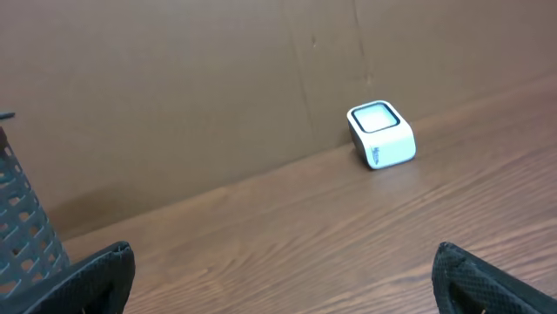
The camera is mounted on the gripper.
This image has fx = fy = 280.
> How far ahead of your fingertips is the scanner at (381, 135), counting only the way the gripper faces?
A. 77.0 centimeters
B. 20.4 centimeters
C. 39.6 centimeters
C
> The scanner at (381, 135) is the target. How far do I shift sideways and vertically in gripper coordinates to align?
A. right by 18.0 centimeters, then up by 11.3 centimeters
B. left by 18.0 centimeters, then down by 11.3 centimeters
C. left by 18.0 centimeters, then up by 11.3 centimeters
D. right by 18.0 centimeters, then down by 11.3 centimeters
D
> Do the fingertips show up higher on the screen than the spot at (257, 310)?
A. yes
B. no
A
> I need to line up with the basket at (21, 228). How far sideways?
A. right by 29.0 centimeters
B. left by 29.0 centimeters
B
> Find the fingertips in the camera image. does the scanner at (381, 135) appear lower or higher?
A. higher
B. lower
A
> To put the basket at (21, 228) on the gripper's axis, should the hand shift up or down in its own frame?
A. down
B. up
A
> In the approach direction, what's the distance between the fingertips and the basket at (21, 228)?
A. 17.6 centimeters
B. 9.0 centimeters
A
